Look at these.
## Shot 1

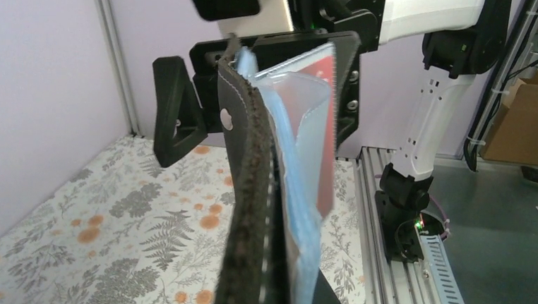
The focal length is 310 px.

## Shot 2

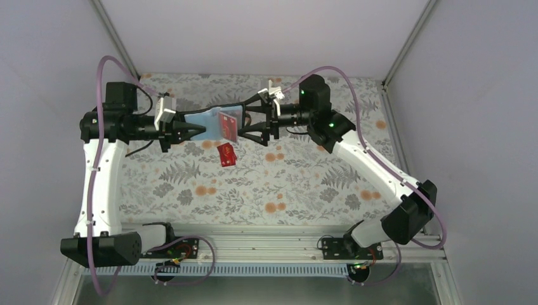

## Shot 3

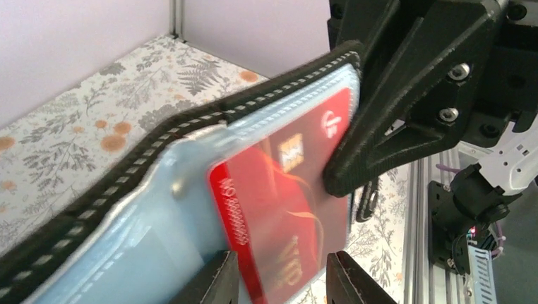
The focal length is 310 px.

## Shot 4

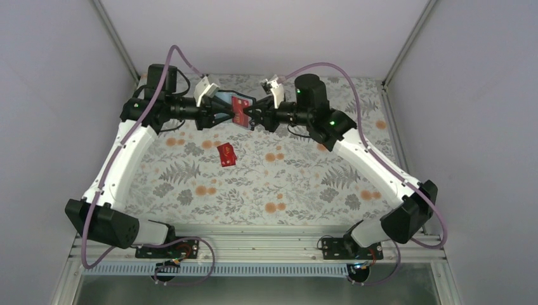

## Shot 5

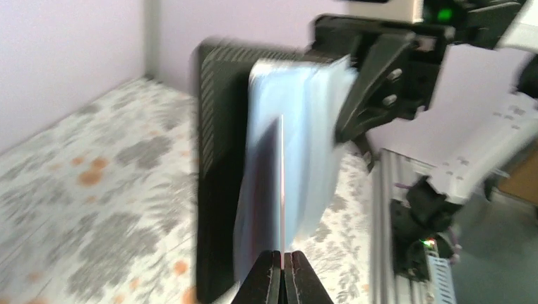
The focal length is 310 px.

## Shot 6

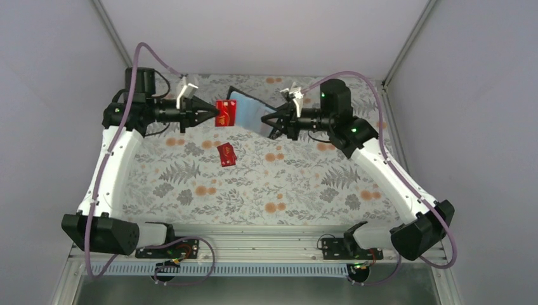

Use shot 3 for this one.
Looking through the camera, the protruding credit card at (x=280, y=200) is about 9.2 centimeters away.
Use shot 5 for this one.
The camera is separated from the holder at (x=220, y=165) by 12.0 centimeters.
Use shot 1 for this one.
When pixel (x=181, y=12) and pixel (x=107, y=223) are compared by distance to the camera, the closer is pixel (x=107, y=223).
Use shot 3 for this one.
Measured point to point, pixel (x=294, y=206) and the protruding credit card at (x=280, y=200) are 0.8 centimeters apart.
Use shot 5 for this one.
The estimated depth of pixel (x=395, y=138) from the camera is 85.4 centimeters.
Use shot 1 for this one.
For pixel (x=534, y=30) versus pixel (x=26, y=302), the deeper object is pixel (x=534, y=30).
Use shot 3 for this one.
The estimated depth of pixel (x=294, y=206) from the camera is 9.8 centimeters.
